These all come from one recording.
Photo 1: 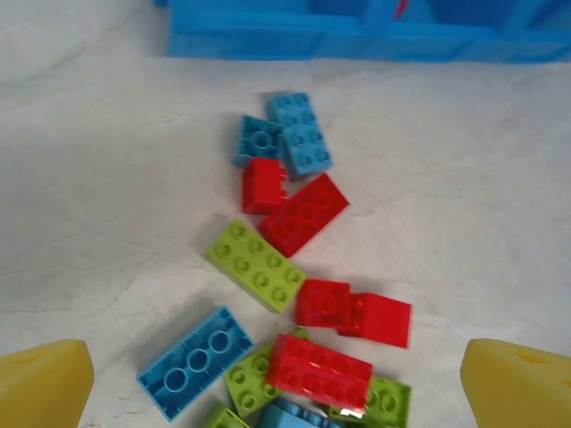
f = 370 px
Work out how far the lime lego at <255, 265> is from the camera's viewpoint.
That's 0.243 m.
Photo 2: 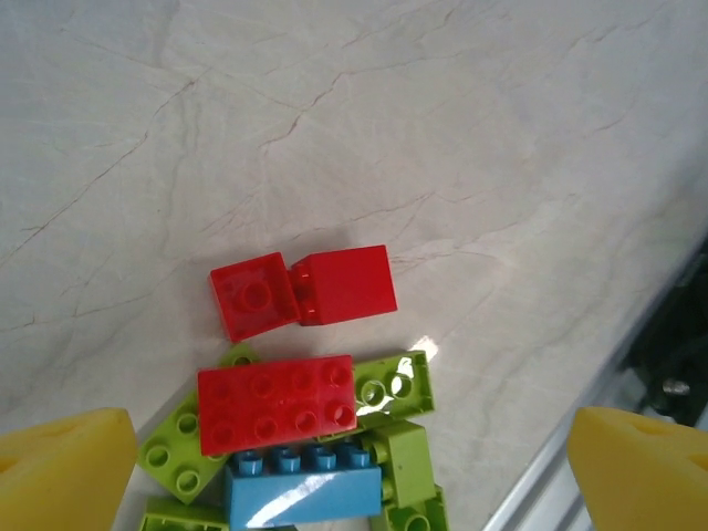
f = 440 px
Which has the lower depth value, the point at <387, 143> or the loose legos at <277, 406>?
Looks like the loose legos at <277, 406>.
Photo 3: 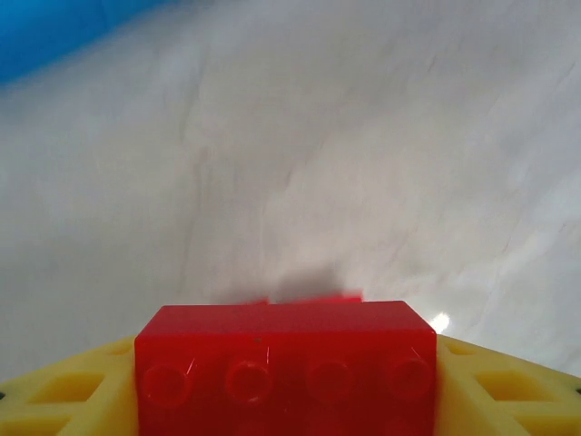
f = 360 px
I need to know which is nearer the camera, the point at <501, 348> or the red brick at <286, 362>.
The red brick at <286, 362> is closer to the camera.
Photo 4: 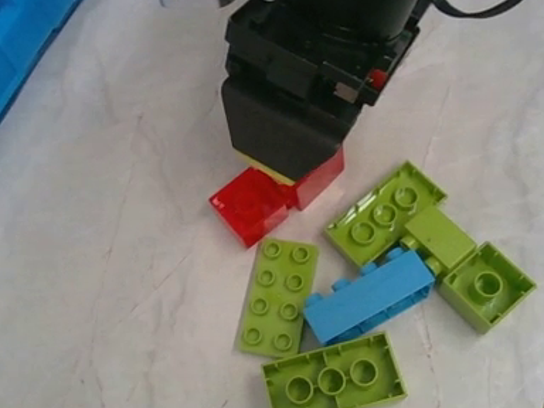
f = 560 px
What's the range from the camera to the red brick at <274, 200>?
It's roughly 0.310 m from the lens.
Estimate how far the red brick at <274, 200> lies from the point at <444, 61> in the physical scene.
Best guess: 0.150 m.
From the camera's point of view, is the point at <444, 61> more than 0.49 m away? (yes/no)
No.
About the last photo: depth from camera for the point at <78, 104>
The point at <78, 104> sits about 0.385 m away.
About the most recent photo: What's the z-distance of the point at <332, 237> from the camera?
0.305 m, roughly.
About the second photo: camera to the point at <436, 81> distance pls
About 0.270 m.
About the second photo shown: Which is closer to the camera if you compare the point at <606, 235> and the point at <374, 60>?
The point at <374, 60> is closer.
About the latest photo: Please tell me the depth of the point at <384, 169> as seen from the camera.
0.333 m.
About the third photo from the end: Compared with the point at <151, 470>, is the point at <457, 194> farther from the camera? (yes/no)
Yes.
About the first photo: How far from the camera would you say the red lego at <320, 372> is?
Depth: 0.227 m.
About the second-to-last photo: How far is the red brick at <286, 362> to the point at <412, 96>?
Roughly 0.229 m.
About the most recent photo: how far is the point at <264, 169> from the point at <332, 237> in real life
Roughly 0.060 m in a straight line.
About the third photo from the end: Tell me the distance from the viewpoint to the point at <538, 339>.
Its depth is about 0.270 m.
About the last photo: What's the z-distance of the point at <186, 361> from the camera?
About 0.300 m from the camera.
